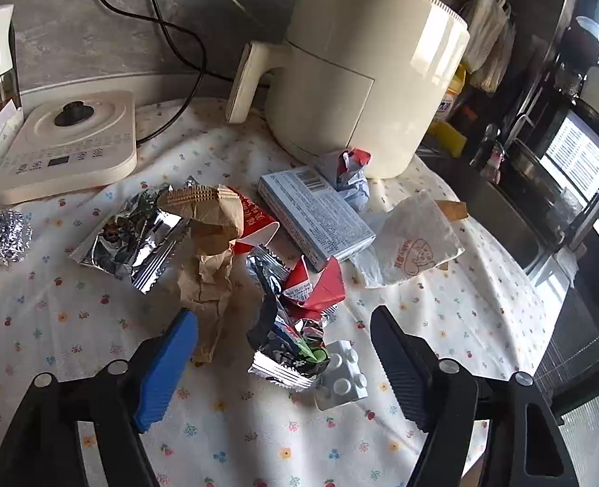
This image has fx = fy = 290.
(1) is point (475, 250) further away than 20cm from cam
Answer yes or no.
Solution: yes
(2) what depth is point (182, 273) at
Roughly is fine.
Solution: 17cm
(3) which is deeper point (330, 179) or point (182, 466)
Solution: point (330, 179)
